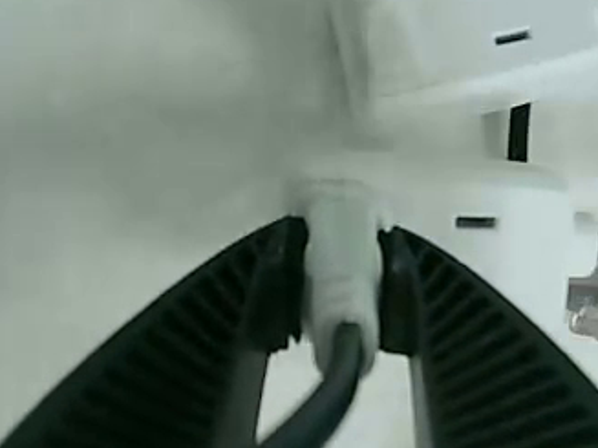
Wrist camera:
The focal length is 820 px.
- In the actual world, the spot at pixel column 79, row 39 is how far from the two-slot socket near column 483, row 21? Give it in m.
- It's about 0.076 m.
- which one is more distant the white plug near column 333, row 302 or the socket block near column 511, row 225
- Probably the socket block.
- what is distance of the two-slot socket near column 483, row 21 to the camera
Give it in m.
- 0.151 m or so.
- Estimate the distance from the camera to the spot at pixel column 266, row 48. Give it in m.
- Around 0.165 m.
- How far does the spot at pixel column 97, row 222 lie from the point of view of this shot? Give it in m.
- It's roughly 0.158 m from the lens.
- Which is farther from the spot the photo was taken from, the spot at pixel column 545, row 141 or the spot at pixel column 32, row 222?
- The spot at pixel column 545, row 141 is the more distant one.
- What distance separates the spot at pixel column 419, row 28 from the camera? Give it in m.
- That's 0.149 m.
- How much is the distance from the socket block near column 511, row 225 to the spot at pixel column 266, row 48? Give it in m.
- Close to 0.060 m.
